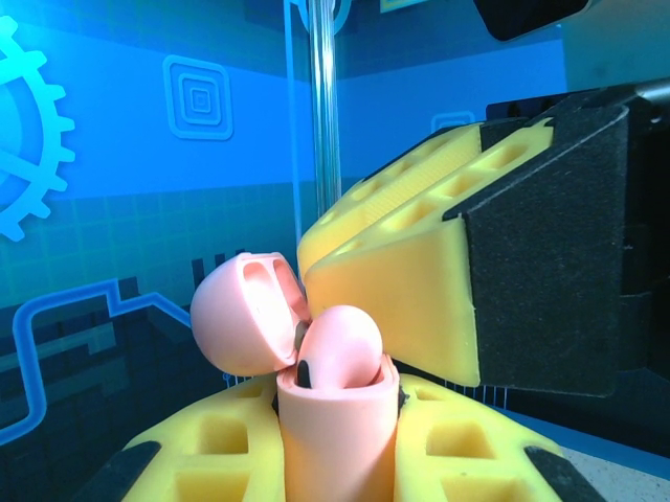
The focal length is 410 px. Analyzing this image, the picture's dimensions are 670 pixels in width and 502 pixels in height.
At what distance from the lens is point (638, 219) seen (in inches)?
3.36

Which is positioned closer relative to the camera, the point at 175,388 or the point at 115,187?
the point at 115,187

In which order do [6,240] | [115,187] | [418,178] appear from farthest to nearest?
[115,187] → [6,240] → [418,178]

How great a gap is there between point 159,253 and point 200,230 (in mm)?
75

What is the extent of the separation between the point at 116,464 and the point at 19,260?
498mm

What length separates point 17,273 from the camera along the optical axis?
447 millimetres

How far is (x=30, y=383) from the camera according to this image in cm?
46.3

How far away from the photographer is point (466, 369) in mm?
79

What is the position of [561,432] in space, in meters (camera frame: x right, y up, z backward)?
(0.364, -0.292, -0.647)

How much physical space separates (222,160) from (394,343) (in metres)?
0.623

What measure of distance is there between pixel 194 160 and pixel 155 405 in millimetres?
367

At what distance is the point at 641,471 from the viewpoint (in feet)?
1.829

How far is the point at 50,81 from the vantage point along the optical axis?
0.459 metres

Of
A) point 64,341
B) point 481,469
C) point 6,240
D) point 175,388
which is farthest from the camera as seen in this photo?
point 175,388

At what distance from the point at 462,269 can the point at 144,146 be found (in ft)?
1.882

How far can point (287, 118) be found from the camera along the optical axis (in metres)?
0.761

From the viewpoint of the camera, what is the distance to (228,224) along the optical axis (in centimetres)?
67.5

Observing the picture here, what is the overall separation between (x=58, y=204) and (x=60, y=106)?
4.49 inches

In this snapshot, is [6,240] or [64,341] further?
[64,341]

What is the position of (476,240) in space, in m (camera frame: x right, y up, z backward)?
(0.025, 0.002, -0.072)

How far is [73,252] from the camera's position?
0.490 meters

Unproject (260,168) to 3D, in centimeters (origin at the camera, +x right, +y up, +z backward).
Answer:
(-13.2, 14.4, -72.0)

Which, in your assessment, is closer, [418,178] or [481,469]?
[481,469]
